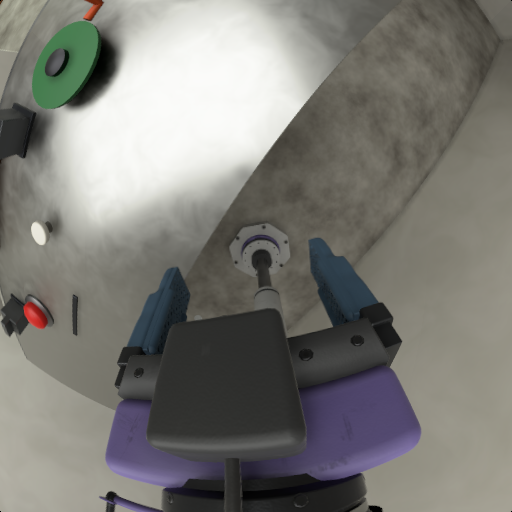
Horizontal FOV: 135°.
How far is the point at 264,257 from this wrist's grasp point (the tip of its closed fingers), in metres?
1.039

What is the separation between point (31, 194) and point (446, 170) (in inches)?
74.96

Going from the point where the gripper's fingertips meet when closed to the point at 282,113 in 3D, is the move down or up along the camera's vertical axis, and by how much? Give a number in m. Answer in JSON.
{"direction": "up", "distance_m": 0.192}

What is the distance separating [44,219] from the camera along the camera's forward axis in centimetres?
27.6

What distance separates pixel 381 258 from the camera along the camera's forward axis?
1.261 metres

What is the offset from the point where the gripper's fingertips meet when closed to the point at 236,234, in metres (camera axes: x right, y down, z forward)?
(-0.108, -0.137, 1.125)

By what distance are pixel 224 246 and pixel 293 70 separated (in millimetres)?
1171

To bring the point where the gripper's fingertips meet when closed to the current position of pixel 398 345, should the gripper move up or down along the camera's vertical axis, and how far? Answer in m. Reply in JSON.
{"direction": "down", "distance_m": 0.025}

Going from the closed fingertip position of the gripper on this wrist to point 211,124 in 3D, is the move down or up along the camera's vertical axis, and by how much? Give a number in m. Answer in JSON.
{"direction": "up", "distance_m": 0.178}

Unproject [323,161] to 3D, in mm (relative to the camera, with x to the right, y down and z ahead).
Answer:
(376, -527, 1098)

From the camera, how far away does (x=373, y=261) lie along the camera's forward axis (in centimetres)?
131.3

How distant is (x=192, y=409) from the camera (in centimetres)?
3.3

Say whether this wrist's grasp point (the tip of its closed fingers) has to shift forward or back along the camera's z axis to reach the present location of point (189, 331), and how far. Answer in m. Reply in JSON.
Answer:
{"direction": "back", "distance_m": 0.106}

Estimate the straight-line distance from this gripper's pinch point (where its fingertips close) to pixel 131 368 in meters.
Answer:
0.105

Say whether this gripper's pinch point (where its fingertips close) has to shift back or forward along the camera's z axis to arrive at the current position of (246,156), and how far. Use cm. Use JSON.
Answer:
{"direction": "forward", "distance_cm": 10.7}

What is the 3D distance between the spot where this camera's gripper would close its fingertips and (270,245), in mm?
1073

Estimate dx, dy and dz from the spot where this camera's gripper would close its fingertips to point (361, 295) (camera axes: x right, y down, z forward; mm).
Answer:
(56, 9, -66)

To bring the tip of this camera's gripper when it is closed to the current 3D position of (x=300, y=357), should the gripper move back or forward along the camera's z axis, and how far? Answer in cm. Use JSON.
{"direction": "back", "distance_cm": 9.5}

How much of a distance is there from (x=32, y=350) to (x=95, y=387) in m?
0.350

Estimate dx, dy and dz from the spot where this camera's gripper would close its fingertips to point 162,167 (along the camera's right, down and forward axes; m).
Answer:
(-0.120, -0.131, 0.105)
